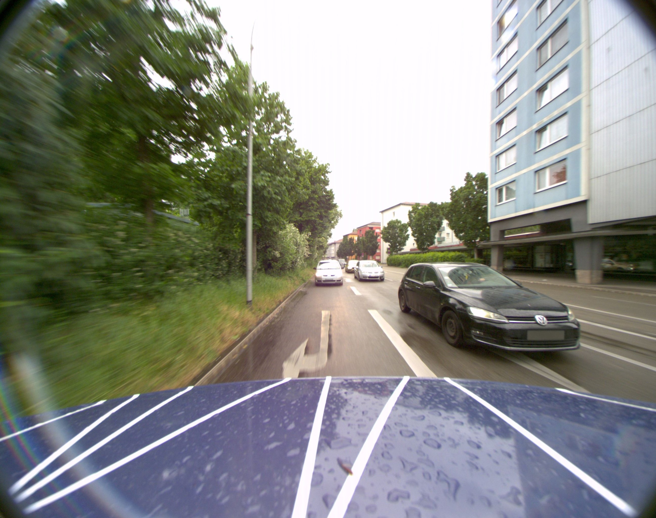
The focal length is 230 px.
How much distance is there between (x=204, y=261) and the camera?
730cm

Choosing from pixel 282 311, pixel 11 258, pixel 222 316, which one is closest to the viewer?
pixel 11 258

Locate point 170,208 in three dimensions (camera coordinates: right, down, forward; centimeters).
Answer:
(-396, -133, 573)

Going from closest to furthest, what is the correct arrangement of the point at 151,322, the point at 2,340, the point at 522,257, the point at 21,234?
1. the point at 2,340
2. the point at 21,234
3. the point at 151,322
4. the point at 522,257

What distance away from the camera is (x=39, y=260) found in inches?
98.7

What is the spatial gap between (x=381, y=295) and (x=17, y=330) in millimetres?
9688

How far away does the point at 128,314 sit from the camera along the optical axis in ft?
13.7

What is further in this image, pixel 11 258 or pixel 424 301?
pixel 424 301

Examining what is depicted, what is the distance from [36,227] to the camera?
8.62 feet

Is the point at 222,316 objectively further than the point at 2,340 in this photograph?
Yes

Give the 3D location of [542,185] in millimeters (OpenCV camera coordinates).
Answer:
(14418, -5122, 15605)

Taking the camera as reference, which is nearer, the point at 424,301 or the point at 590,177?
the point at 424,301

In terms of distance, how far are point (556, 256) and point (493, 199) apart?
748 centimetres

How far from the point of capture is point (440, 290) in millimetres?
4803

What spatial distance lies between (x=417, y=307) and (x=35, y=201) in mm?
6306

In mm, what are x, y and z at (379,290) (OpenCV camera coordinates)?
(2605, 1487, 11954)

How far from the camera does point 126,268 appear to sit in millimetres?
3817

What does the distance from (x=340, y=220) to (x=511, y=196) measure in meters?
56.4

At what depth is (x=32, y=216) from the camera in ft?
7.40

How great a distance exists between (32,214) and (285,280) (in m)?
10.3

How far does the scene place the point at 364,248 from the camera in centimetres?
7739

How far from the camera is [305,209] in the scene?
22.2 m

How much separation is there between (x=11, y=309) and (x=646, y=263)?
23982mm
